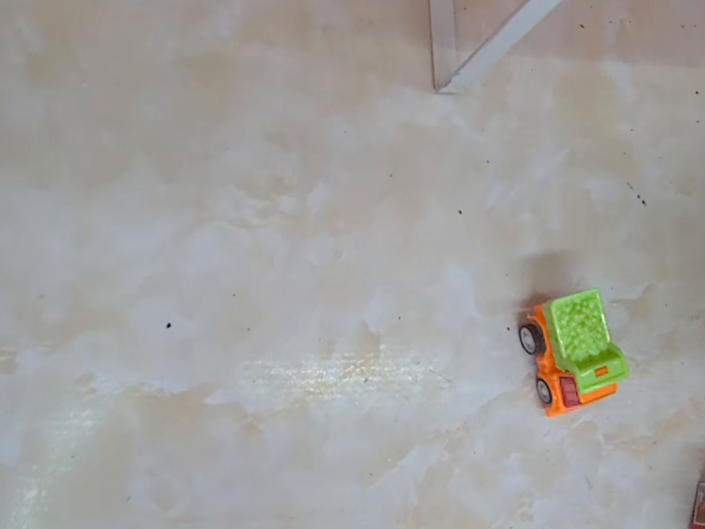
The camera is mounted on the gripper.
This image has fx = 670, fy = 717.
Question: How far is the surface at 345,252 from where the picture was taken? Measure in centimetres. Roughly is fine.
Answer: 29 centimetres

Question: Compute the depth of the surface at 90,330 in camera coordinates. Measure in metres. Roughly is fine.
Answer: 0.26 metres

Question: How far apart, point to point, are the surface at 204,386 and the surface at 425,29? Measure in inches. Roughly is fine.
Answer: 7 inches

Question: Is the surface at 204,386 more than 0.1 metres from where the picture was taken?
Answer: yep

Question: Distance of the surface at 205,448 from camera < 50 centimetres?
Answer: yep

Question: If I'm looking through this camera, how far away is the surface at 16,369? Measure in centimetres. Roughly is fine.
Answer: 26 centimetres

